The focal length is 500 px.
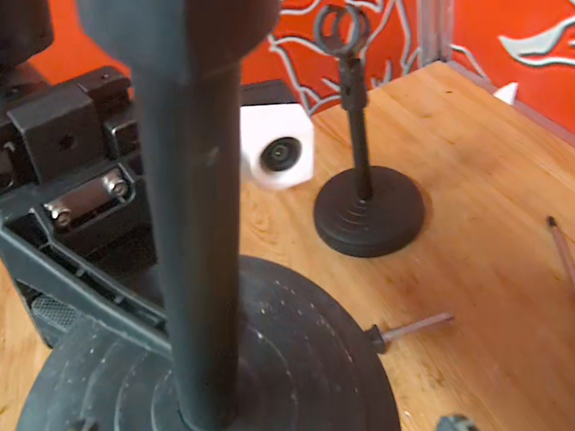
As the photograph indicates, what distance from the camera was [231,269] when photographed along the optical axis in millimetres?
102

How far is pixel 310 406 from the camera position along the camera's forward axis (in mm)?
150

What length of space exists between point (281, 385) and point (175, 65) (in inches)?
4.35

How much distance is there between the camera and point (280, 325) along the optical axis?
0.539 ft

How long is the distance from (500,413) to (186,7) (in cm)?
39.9

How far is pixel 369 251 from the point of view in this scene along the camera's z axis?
500 millimetres

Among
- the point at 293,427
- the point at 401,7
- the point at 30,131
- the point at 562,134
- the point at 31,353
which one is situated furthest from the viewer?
the point at 401,7

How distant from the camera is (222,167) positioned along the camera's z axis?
8.3 centimetres

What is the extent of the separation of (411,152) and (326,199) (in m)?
0.13

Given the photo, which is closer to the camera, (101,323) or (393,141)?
(101,323)

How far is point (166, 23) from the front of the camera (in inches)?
2.31

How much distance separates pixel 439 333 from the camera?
0.44 metres

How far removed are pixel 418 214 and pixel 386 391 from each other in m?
0.37

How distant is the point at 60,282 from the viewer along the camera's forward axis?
164mm

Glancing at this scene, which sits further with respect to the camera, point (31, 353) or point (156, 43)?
point (31, 353)

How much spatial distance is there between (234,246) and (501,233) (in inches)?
17.72

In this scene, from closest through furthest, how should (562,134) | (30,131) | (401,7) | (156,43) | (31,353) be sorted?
(156,43), (30,131), (31,353), (562,134), (401,7)

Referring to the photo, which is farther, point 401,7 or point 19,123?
point 401,7

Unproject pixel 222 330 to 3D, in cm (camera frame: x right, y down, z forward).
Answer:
(-1.5, 2.3, 11.4)

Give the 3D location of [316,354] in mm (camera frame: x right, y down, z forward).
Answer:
(8, 39, 160)

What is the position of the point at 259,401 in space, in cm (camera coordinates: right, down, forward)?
(-0.8, 4.9, 14.8)

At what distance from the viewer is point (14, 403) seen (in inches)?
18.31
